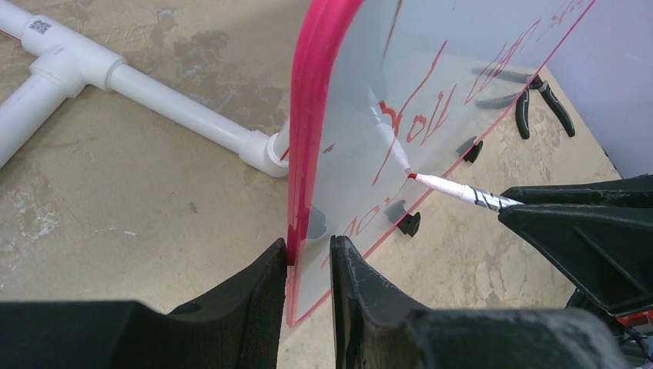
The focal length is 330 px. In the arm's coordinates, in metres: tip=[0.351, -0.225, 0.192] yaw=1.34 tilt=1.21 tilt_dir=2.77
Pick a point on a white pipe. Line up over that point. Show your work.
White pipe: pixel (37, 98)
Going straight down, the gripper lands at: (313, 241)
Offset right in the picture ≈ -0.179 m
Offset up in the picture ≈ 0.120 m
Picture right, in the arm's axes = (cos(yaw), sin(yaw)) = (cos(1.34), sin(1.34)) = (0.229, 0.973)
Picture up, in the arm's axes = (-sin(yaw), cos(yaw)) = (-0.973, 0.229)
Move = offset right × picture right + offset up × picture up = -0.179 × (0.229, 0.973) + 0.120 × (-0.973, 0.229) = (-0.158, -0.147) m
Target = tip + move = (0.351, -0.225) + (-0.158, -0.147) = (0.193, -0.372) m
Distance to move = √((-0.158)² + (-0.147)²) = 0.216 m
Lined up to begin with (within 0.02 m)? 0.216 ≥ 0.02, so no
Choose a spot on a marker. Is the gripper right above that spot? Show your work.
Marker: pixel (472, 195)
Going straight down, the gripper lands at: (313, 241)
Offset right in the picture ≈ 0.099 m
Offset up in the picture ≈ 0.034 m
Picture right, in the arm's axes = (cos(yaw), sin(yaw)) = (cos(1.34), sin(1.34)) = (0.229, 0.973)
Picture up, in the arm's axes = (-sin(yaw), cos(yaw)) = (-0.973, 0.229)
Move = offset right × picture right + offset up × picture up = 0.099 × (0.229, 0.973) + 0.034 × (-0.973, 0.229) = (-0.010, 0.104) m
Target = tip + move = (0.351, -0.225) + (-0.010, 0.104) = (0.341, -0.121) m
Distance to move = √((-0.010)² + 0.104²) = 0.104 m
Lined up (within 0.02 m)? 0.104 ≥ 0.02, so no
